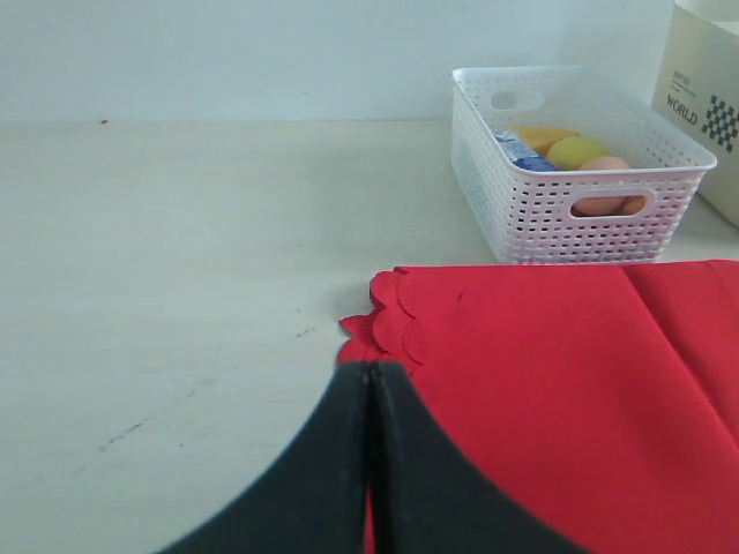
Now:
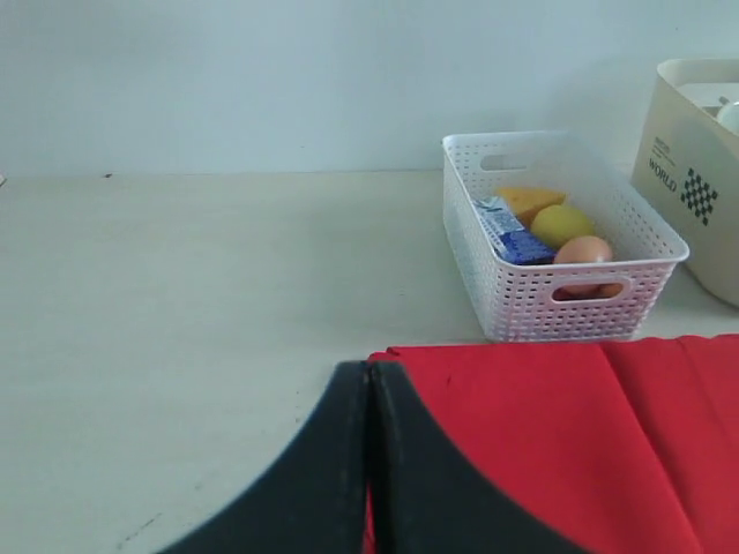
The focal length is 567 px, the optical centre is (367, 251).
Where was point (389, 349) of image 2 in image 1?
[397, 268]
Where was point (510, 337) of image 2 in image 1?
[525, 260]
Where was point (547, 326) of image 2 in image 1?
[565, 247]
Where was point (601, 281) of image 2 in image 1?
[623, 192]
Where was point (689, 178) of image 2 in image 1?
[712, 106]
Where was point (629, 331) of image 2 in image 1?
[651, 256]
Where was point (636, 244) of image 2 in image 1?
[658, 165]
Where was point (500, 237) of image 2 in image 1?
[513, 162]
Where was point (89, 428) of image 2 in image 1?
[74, 342]
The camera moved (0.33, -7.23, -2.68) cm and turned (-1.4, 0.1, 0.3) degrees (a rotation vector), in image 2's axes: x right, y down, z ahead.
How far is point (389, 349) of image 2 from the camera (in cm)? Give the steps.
Match in image 1: (397, 268)
Lens distortion: small
With the camera's turn undone = (397, 268) rotated by (1.4, -0.1, -0.3) degrees = (396, 254)
Disparity in y = 254 - 349 = -95 px
Pixels from centre = 254 - 251 = 3 px
Depth = (focal length · move down - pixels from centre · move ahead) / disparity = (567 · (-7.23) - 3 · (-2.68)) / (-95) = (-4099.41 - (-8.04)) / (-95) = -4091.37 / (-95) = 43.1 cm
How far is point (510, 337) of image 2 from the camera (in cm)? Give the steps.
Match in image 1: (525, 260)
Lens distortion: small
With the camera's turn undone = (525, 260) rotated by (1.4, -0.1, -0.3) degrees = (524, 245)
Disparity in y = 245 - 337 = -92 px
Pixels from centre = 245 - 251 = -6 px
Depth = (focal length · move down - pixels from centre · move ahead) / disparity = (567 · (-7.23) - (-6) · (-2.68)) / (-92) = (-4099.41 - 16.08) / (-92) = -4115.49 / (-92) = 44.7 cm
